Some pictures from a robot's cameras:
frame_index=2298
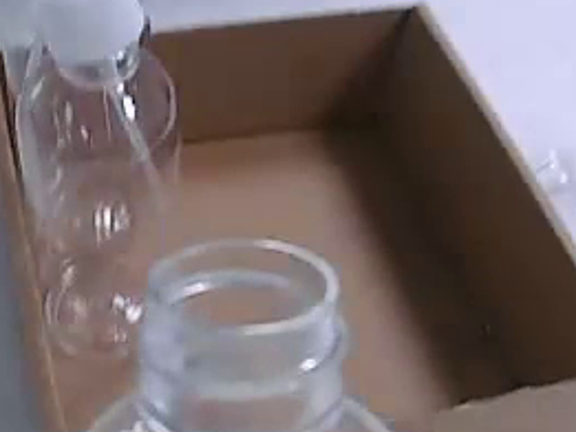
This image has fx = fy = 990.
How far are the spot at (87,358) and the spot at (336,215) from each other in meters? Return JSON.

{"value_m": 0.111}

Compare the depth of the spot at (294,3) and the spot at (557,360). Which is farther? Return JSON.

{"value": "spot at (294,3)"}

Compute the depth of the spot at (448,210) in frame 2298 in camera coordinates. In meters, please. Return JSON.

{"value_m": 0.359}

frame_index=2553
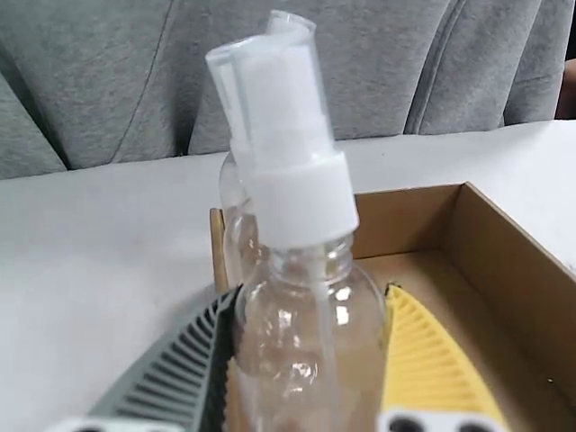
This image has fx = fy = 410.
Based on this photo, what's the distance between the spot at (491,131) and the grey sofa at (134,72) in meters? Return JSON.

{"value_m": 0.376}

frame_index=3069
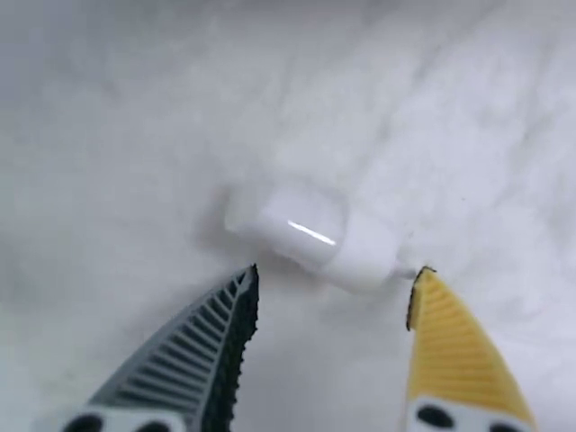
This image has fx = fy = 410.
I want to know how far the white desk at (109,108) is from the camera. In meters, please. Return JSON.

{"value_m": 0.108}

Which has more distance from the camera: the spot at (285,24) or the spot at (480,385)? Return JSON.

{"value": "spot at (285,24)"}

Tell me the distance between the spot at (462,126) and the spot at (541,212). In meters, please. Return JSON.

{"value_m": 0.039}

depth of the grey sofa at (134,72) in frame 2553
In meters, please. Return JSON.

{"value_m": 0.347}

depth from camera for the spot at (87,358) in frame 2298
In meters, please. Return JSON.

{"value_m": 0.313}

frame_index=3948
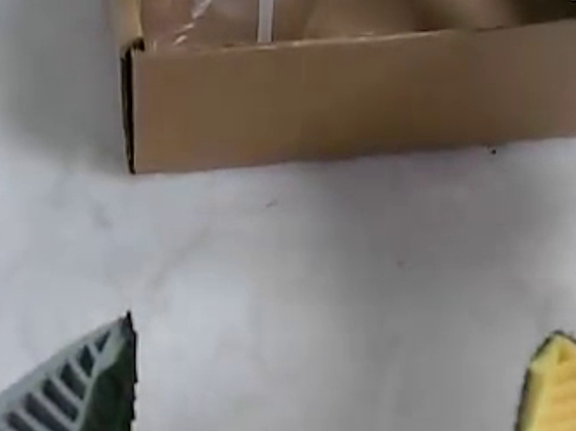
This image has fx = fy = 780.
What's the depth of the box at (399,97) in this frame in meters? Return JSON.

{"value_m": 0.198}

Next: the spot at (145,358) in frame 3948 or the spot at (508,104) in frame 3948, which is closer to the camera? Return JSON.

{"value": "spot at (145,358) in frame 3948"}

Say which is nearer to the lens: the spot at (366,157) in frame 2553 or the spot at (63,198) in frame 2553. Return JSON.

{"value": "spot at (63,198) in frame 2553"}

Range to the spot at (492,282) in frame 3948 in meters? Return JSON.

{"value_m": 0.206}

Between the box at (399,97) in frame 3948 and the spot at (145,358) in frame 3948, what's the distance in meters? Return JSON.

{"value_m": 0.089}

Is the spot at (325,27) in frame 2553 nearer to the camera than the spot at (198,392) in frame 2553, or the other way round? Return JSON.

{"value": "spot at (198,392) in frame 2553"}

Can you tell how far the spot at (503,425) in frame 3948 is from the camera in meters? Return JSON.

{"value_m": 0.188}

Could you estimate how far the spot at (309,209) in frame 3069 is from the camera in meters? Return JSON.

{"value_m": 0.120}

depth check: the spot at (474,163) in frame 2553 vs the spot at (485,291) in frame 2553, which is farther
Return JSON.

{"value": "spot at (474,163) in frame 2553"}

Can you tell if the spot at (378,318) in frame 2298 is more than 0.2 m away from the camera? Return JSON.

{"value": true}

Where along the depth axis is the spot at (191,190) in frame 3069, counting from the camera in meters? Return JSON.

{"value_m": 0.116}

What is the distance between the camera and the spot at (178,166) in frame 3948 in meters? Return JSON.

{"value_m": 0.202}

